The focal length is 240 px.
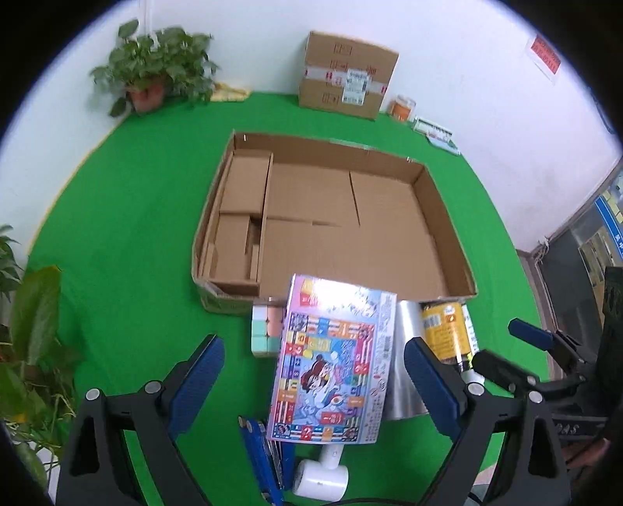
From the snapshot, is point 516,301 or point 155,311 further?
point 516,301

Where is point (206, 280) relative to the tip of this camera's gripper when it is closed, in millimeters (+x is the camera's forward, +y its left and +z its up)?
(139, 125, 20)

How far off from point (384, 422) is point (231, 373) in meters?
0.225

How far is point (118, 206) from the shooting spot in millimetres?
392

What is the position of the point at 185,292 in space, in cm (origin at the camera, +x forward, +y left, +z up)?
(33.1, 19.1, -3.6)

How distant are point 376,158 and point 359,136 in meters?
0.215

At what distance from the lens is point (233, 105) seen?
653mm

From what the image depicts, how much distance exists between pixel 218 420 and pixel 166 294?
0.202 m

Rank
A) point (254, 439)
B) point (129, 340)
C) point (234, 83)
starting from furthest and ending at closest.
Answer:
point (234, 83)
point (129, 340)
point (254, 439)

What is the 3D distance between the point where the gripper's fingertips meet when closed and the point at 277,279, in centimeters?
23.3

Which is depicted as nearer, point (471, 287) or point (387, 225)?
point (471, 287)

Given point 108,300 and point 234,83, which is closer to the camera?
point 108,300

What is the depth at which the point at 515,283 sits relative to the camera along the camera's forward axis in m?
0.438

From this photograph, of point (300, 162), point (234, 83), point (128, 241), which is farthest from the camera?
point (234, 83)

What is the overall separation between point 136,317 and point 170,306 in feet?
0.212

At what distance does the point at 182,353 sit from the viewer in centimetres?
28.7

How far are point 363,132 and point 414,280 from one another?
51.2cm

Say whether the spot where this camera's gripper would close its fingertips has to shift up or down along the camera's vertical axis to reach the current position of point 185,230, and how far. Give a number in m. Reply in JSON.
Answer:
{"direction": "up", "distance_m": 0.103}

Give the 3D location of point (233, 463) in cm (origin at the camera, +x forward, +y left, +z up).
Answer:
(22.5, 10.1, -25.5)

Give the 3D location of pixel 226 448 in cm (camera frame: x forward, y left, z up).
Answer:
(23.4, 11.0, -23.4)

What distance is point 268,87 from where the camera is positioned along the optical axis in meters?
0.711

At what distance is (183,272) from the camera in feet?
1.136

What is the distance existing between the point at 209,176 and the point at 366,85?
0.579 m

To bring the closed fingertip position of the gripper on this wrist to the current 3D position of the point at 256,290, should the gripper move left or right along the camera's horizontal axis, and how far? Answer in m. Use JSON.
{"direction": "left", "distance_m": 0.067}

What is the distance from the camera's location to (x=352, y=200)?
46.3cm

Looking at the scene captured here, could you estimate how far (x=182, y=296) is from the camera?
327 mm

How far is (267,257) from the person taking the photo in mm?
372
